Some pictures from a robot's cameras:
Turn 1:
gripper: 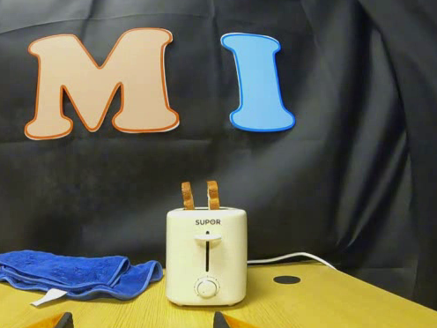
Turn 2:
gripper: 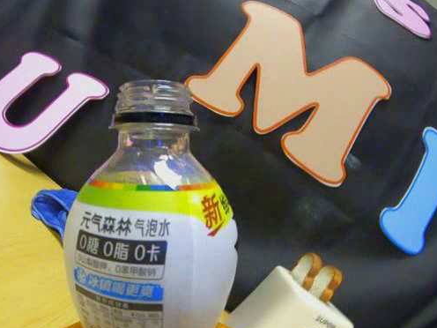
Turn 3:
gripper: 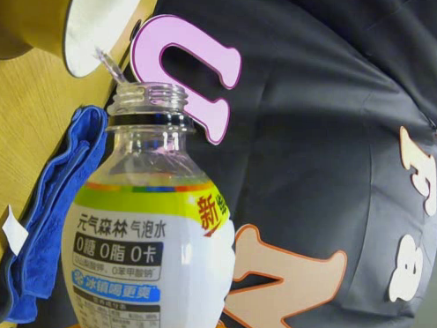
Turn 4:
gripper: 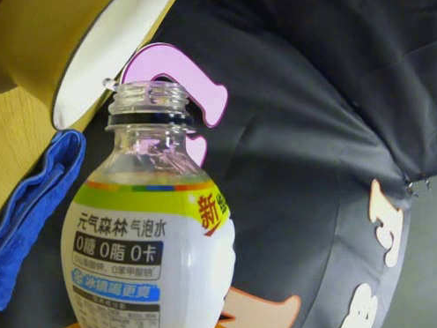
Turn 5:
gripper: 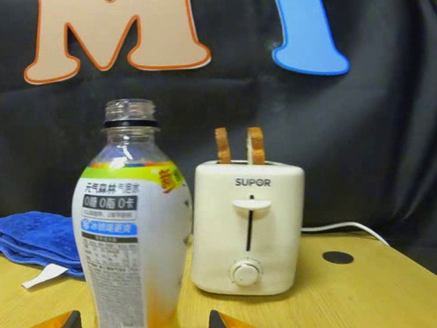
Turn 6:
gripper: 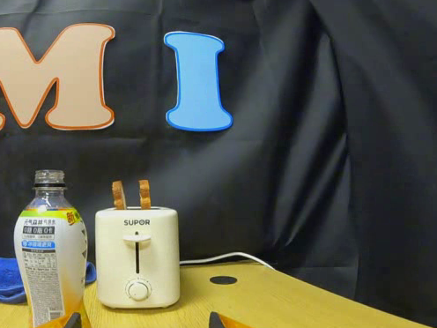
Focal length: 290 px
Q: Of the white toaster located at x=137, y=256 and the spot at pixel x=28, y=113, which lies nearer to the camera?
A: The white toaster located at x=137, y=256.
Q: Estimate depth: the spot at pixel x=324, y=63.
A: 73.6 centimeters.
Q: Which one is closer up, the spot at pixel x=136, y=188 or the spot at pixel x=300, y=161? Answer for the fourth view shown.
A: The spot at pixel x=136, y=188.
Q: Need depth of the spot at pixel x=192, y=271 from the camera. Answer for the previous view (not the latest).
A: 31.3 centimeters.
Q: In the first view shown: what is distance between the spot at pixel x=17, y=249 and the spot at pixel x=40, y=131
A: 39.0 centimeters.
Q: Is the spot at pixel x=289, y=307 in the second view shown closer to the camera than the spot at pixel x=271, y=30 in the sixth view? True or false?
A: True.
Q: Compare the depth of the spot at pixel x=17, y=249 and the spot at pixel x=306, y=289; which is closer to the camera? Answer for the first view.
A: The spot at pixel x=306, y=289.
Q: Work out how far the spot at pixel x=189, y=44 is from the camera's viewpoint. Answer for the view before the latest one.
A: 52.9 centimeters.
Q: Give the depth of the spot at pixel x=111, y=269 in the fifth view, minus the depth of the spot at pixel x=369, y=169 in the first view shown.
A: -51.4 centimeters.
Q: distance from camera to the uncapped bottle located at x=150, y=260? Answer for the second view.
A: 6.9 centimeters.
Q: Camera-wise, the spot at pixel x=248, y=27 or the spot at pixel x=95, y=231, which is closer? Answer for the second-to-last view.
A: The spot at pixel x=95, y=231.
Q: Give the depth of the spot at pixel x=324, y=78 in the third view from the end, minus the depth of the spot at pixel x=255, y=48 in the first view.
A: 22.2 centimeters.
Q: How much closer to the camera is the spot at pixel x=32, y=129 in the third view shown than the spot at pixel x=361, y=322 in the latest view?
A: 5.3 centimeters.
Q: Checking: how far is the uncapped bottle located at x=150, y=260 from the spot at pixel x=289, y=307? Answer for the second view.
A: 30.3 centimeters.
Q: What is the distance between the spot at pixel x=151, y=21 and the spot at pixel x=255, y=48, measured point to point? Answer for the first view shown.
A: 30.5 centimeters.
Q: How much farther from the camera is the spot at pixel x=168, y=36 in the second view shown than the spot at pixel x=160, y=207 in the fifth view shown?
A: 53.6 centimeters.
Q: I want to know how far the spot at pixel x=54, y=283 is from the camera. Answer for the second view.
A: 25.7 centimeters.
